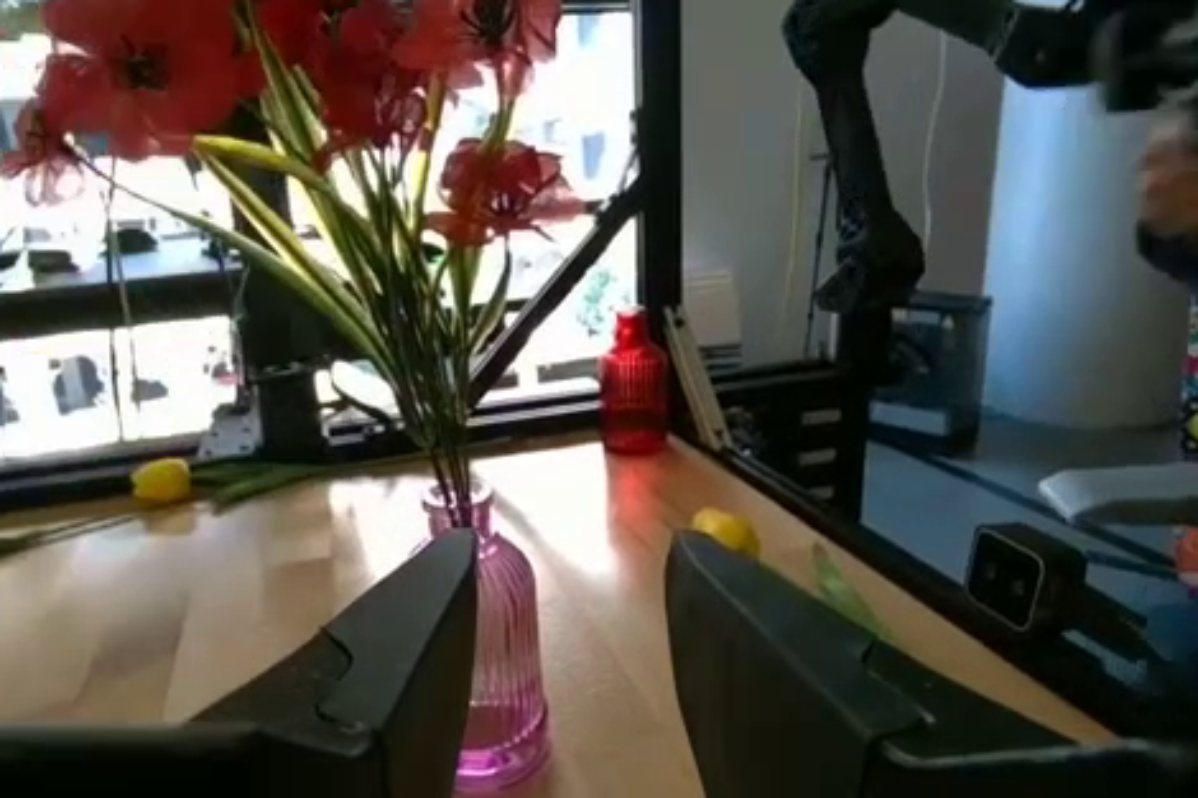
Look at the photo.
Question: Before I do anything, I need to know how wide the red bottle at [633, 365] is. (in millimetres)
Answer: 60 millimetres wide.

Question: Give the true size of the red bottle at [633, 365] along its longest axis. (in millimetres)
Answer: 131 millimetres.

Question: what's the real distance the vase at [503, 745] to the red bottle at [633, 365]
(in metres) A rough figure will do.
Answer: About 0.45 metres.

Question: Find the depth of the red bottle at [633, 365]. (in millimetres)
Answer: Looks like 750 millimetres.

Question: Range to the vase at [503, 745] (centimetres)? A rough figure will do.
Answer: Around 35 centimetres.

